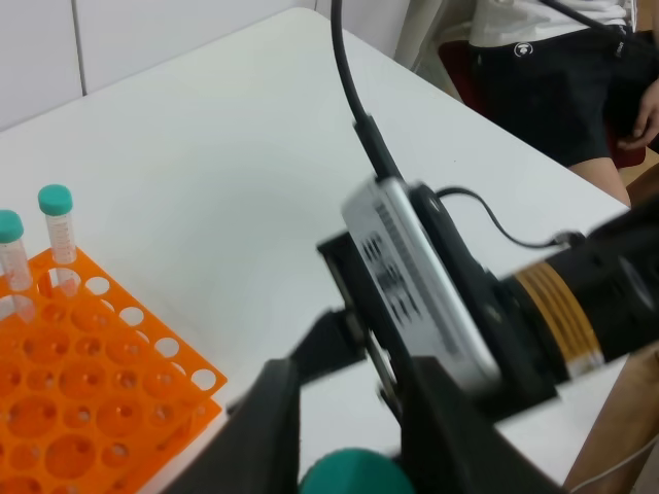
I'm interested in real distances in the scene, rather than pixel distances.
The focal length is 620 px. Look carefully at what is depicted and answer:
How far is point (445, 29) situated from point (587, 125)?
29.9 centimetres

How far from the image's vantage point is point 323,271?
524 millimetres

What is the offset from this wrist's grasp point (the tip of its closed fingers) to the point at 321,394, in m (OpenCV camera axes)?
(-0.014, 0.074, 0.329)

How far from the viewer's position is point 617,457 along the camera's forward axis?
140.9 centimetres

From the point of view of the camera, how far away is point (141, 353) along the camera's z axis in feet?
1.417

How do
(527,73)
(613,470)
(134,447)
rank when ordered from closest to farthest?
(134,447), (527,73), (613,470)

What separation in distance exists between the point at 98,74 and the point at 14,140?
0.305 ft

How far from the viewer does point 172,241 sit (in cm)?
50.6

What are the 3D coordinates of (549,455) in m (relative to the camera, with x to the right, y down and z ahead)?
(0.155, 0.150, 0.462)

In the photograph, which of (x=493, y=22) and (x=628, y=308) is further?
(x=493, y=22)

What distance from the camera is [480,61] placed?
3.325ft

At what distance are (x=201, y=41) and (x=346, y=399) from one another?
0.399 metres

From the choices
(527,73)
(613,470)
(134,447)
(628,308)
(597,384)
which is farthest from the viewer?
(613,470)

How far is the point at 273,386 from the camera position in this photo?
107 millimetres

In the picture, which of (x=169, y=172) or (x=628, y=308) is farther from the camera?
(x=169, y=172)

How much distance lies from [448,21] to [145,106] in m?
0.641

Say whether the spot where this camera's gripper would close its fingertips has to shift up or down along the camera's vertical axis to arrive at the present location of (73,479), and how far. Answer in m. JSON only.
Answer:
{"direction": "down", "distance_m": 0.109}

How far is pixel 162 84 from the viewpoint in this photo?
0.623 metres

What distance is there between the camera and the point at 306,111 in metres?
0.651

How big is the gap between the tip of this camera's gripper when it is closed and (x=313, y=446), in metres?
0.322

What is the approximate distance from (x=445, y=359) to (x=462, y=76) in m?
0.918

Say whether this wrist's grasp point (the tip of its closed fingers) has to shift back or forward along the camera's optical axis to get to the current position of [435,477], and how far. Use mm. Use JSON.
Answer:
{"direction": "back", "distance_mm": 30}

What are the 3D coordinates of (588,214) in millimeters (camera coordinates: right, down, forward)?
(259, -37, 651)

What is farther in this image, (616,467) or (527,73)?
(616,467)

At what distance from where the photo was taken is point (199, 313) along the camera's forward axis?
0.473 metres

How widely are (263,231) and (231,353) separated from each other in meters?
0.121

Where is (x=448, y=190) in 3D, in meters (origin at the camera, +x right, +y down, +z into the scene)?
(0.111, -0.059, 0.622)
